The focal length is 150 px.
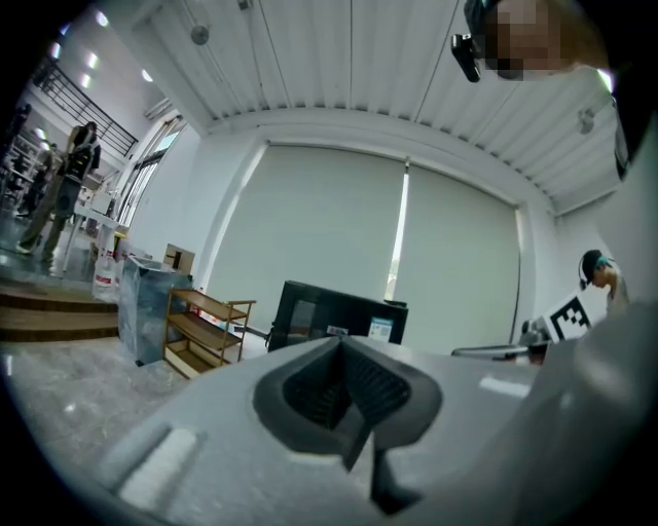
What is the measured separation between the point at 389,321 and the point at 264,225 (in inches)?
56.29

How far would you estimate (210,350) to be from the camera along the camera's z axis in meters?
1.077

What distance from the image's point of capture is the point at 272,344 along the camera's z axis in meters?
0.412

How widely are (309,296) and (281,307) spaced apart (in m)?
0.092

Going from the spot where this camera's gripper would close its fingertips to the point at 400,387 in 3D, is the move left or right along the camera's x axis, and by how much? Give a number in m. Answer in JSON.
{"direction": "right", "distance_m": 0.026}

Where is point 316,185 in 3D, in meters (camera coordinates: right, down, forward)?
(-0.189, -0.784, 1.502)

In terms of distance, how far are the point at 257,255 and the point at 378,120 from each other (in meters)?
1.874

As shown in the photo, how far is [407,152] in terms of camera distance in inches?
55.65

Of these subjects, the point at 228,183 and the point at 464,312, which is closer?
the point at 464,312

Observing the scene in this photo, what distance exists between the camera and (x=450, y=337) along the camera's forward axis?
3.888 feet

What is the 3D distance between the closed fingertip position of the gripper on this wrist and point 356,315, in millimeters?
350

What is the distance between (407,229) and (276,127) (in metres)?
1.906

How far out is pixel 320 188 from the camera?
58.81 inches

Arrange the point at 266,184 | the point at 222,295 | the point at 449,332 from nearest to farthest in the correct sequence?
the point at 449,332 < the point at 222,295 < the point at 266,184

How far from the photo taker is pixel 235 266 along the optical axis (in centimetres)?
138.9

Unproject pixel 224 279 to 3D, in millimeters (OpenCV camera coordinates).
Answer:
(-1103, 187, 1369)

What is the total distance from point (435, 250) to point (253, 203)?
6.224ft

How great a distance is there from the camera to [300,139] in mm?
1552

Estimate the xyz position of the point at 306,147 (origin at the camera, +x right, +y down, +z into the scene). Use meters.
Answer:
(-0.330, -1.365, 1.602)

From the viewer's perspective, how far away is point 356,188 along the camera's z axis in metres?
1.480

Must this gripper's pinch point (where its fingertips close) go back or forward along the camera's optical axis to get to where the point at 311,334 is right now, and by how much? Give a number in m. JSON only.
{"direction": "forward", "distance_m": 0.315}

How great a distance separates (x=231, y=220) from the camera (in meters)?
1.472

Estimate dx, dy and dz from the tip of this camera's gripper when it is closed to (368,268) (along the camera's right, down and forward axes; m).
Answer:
(0.292, 0.011, 1.241)

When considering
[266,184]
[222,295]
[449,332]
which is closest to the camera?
[449,332]

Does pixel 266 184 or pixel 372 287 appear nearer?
pixel 372 287

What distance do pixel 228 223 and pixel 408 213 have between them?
6.116ft

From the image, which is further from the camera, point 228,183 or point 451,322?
point 228,183
